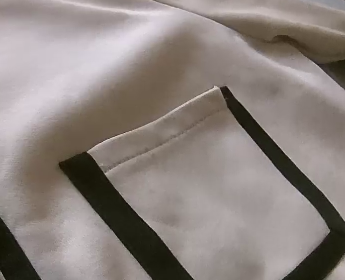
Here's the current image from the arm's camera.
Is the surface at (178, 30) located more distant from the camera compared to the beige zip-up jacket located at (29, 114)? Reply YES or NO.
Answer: YES
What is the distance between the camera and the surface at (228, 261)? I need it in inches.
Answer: around 6.3 inches
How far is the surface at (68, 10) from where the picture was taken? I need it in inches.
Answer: around 9.7 inches
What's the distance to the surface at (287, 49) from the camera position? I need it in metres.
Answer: around 0.279 metres
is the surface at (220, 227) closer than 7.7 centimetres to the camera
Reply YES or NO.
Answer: NO
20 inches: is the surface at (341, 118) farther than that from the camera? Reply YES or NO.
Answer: NO
